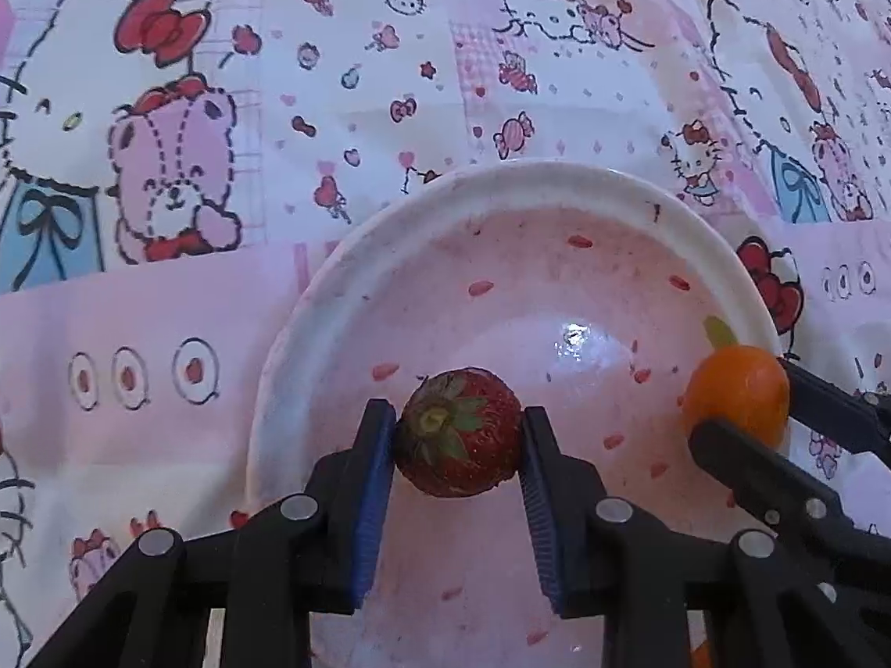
Does the strawberry at column 457, row 438 measure wider than 5 cm across? Answer yes or no.
no
the depth at the pink Hello Kitty cloth at column 158, row 44?
13.2 cm
The pink plate at column 570, row 280 and the strawberry at column 457, row 438: which is further from the camera?
the pink plate
